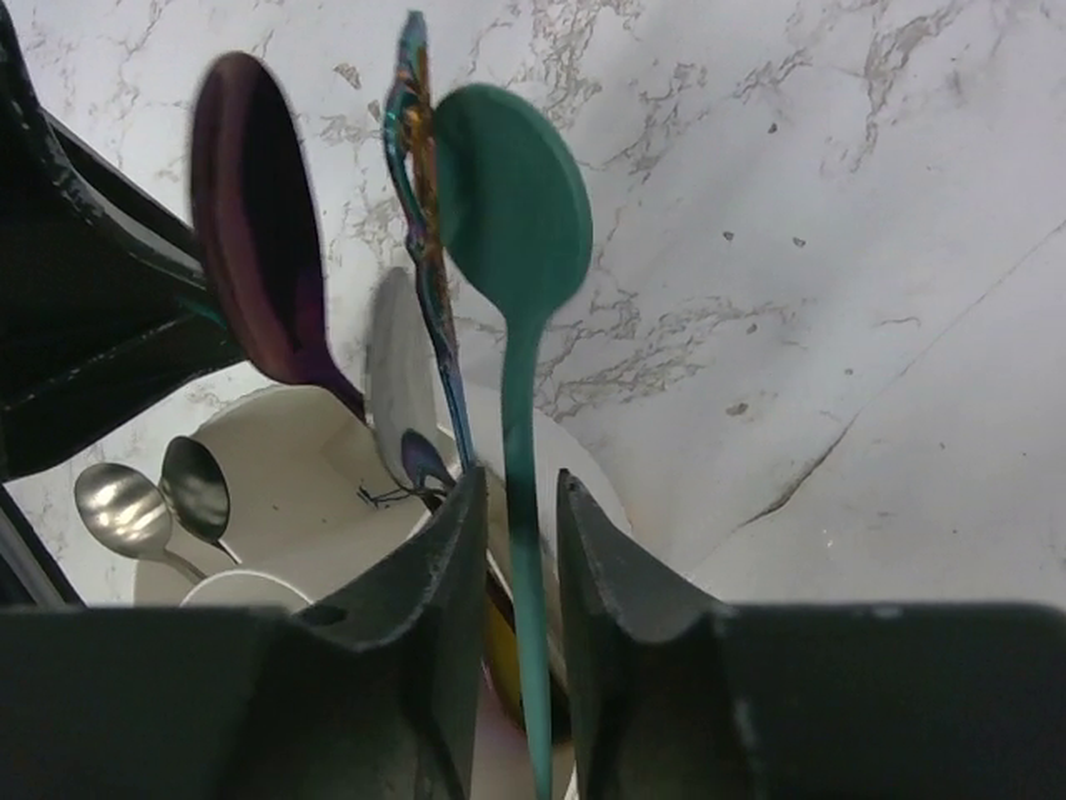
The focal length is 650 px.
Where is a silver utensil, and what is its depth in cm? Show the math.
Position in the image: (194, 459)
Edges: (172, 442), (220, 539)
Span in pixels = √((220 - 172)² + (539 - 442)²) = 108 px
True span ≈ 2.9 cm
Depth = focal length × true span / span in pixels = 650 × 2.9 / 108 = 17.5 cm
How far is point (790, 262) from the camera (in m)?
0.22
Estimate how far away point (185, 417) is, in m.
0.32
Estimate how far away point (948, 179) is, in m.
0.20
